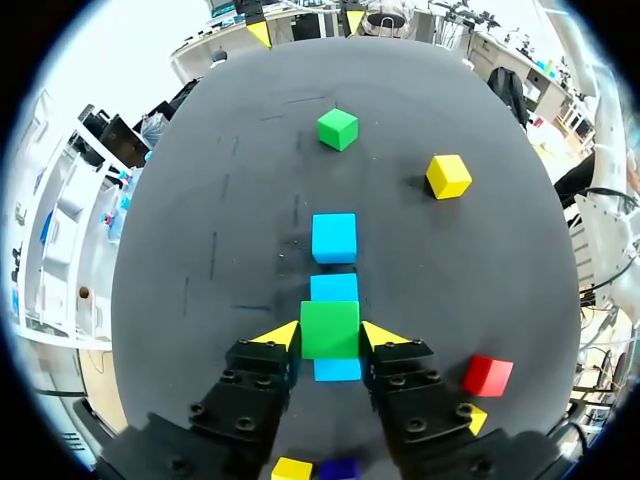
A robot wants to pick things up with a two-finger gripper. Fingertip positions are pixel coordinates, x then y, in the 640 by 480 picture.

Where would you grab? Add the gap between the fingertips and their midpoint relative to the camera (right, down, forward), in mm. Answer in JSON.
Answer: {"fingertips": [[420, 178], [467, 189]], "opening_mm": 53, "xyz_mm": [112, -59, 176]}

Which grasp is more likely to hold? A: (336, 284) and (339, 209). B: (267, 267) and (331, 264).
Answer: A

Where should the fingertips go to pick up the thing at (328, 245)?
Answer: [[303, 245], [369, 243]]

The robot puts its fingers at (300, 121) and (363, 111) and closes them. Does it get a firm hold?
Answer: No

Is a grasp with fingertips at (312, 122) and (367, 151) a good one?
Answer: Yes

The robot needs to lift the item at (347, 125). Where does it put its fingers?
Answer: [[303, 141], [373, 130]]

